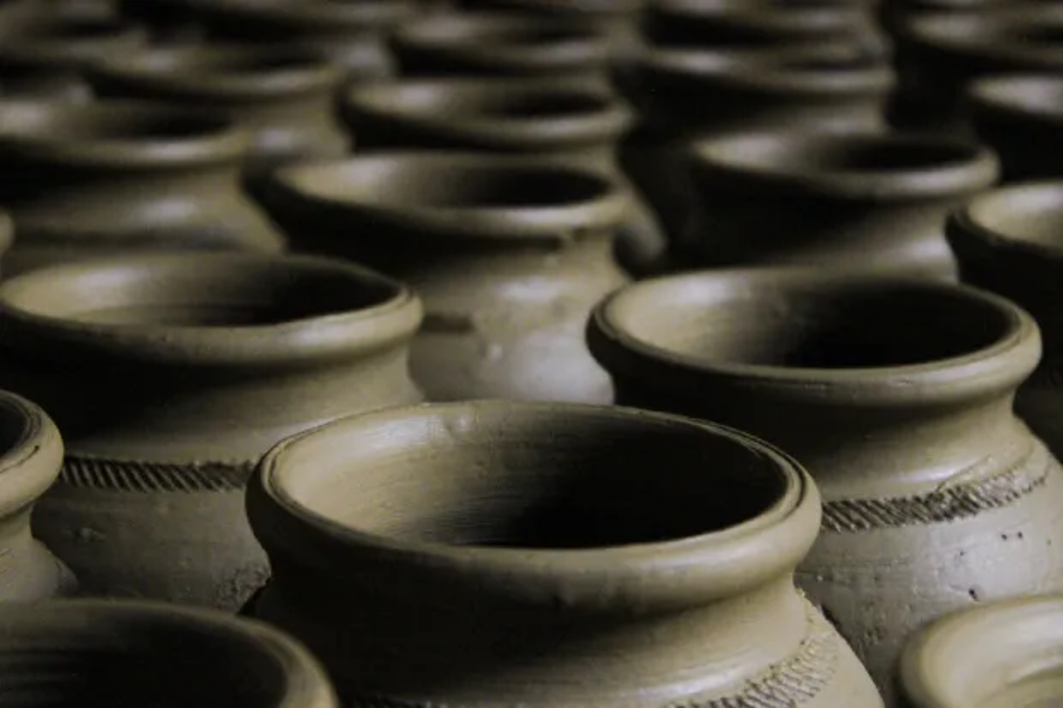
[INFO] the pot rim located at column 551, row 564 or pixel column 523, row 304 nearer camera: The pot rim located at column 551, row 564.
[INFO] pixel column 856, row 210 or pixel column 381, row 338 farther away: Pixel column 856, row 210.
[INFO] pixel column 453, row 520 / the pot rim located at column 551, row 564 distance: 141 millimeters.
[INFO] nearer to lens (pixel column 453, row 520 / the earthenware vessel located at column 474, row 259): Pixel column 453, row 520.
